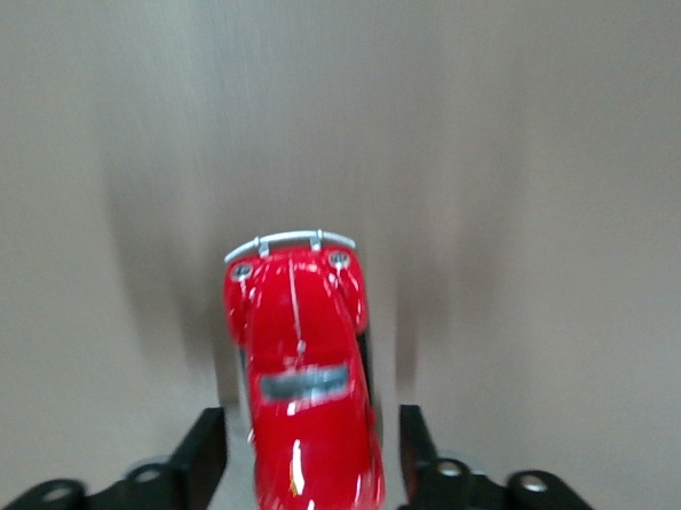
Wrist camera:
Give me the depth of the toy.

Approximately 126 millimeters.

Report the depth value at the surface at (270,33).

I'd estimate 151 millimeters.

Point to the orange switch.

I don't see any orange switch in this image.

